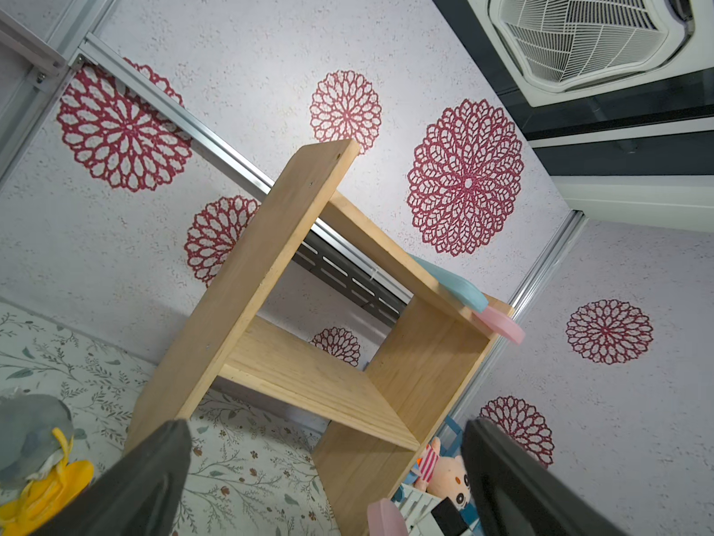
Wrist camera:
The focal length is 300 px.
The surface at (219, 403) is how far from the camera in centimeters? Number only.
57.8
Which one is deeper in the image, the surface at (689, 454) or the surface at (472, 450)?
surface at (689, 454)
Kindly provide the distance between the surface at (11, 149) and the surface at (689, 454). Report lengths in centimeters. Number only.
132.2
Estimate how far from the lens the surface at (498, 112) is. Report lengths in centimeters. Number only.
77.7
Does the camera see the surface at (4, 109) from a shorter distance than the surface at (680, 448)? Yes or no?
yes
